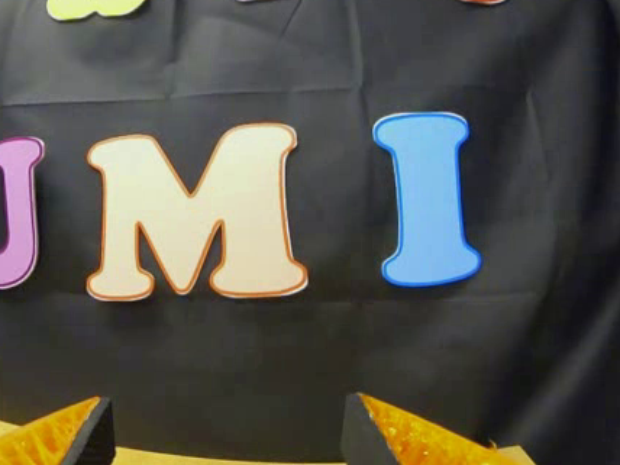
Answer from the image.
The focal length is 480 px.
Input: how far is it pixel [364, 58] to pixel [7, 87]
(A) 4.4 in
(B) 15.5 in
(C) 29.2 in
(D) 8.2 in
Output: C
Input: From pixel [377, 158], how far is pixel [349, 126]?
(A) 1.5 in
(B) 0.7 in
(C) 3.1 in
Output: C
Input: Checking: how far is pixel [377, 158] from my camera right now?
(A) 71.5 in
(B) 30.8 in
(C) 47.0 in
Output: B
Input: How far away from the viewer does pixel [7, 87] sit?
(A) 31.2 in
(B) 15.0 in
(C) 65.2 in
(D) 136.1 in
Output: A
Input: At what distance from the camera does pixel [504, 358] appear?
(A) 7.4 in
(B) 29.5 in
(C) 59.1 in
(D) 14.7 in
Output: B
